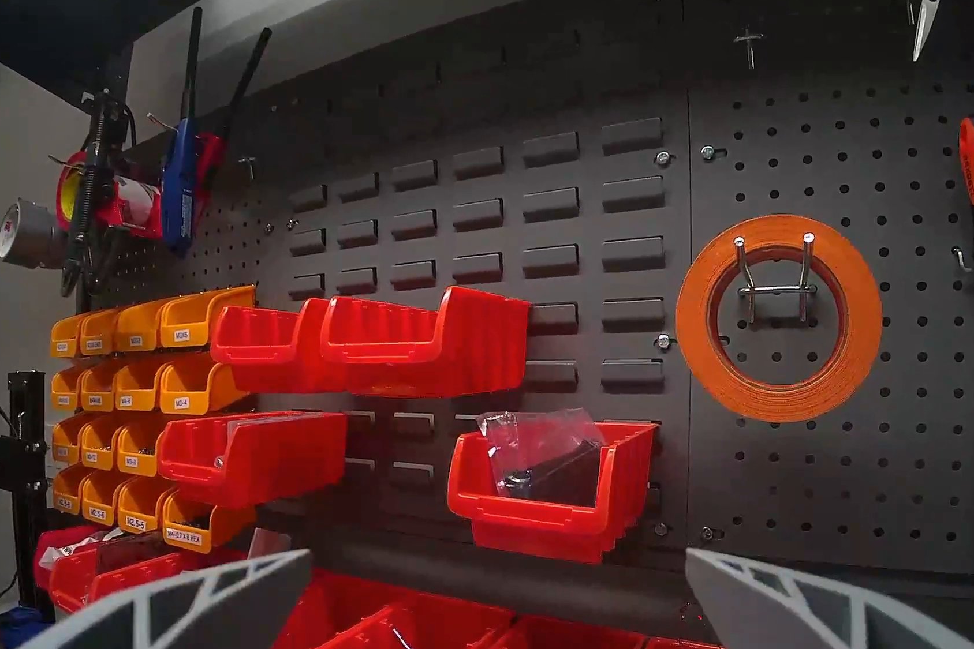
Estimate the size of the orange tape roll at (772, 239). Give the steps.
Physical size ~ 11.7 cm
Edges: (779, 214), (779, 422)
Size in pixels = 422 - 214 = 208 px
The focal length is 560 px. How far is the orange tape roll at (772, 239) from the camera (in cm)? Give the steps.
Distance from the camera = focal length * physical size / size in pixels = 560 * 11.7 / 208 = 31.5 cm
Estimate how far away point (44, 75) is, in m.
0.76
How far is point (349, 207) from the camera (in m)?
0.59
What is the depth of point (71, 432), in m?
0.77
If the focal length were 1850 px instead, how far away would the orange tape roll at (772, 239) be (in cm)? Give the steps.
Distance from the camera = focal length * physical size / size in pixels = 1850 * 11.7 / 208 = 104.1 cm
